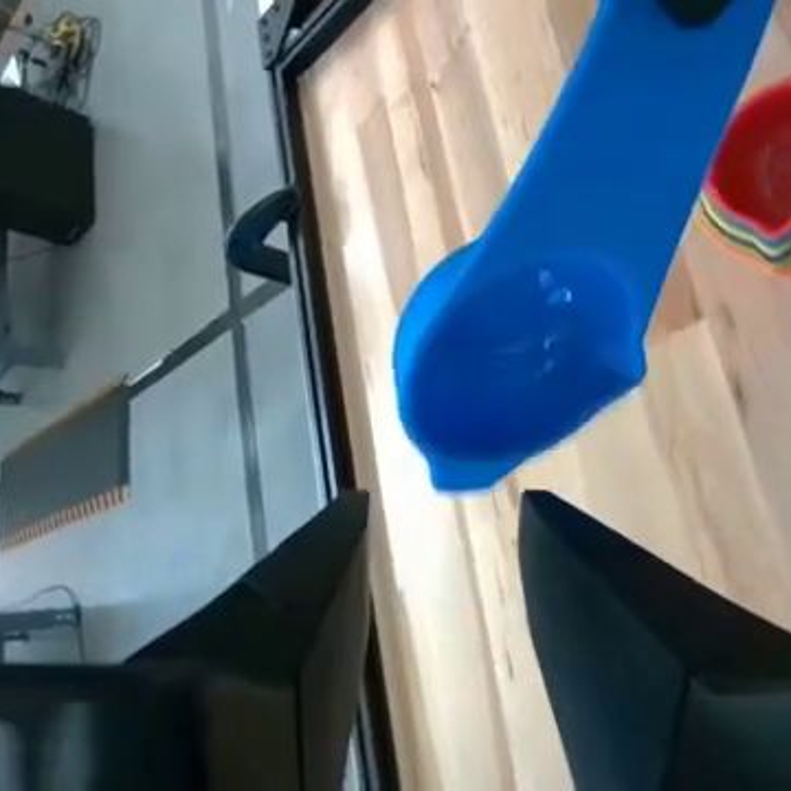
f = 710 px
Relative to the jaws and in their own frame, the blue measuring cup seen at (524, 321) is 0.015 metres right, 0.024 metres up and 0.034 metres forward.
